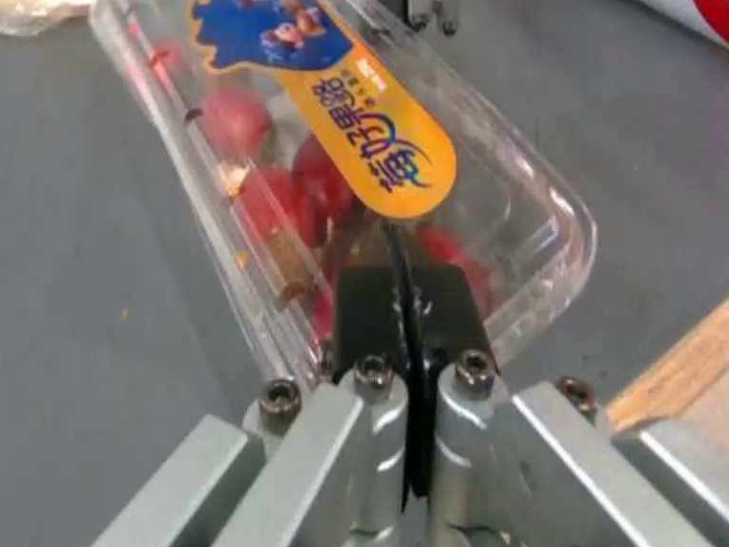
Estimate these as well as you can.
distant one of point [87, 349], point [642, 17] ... point [642, 17]
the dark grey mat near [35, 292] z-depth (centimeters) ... 14.7
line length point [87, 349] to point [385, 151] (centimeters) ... 10.4
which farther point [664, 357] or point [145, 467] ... point [664, 357]
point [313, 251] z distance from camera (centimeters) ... 14.7
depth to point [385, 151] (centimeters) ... 15.1
